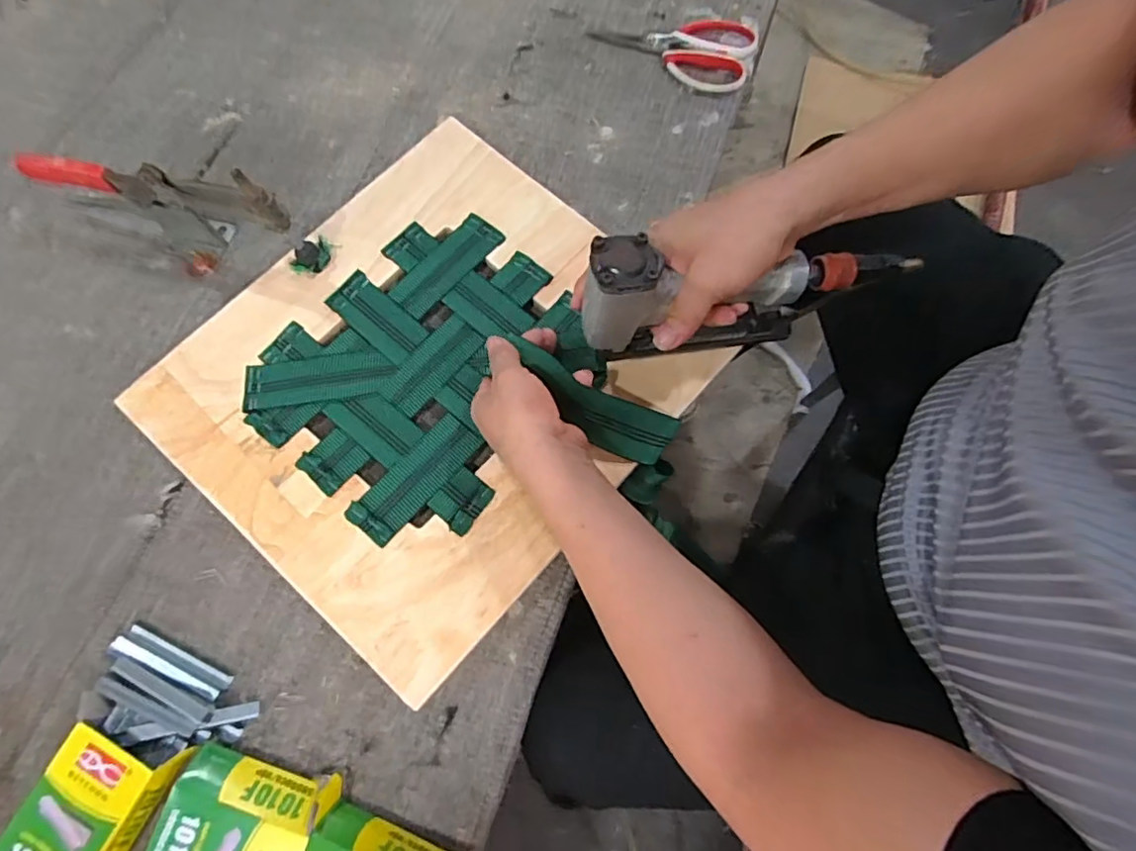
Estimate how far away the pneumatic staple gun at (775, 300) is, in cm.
47.4
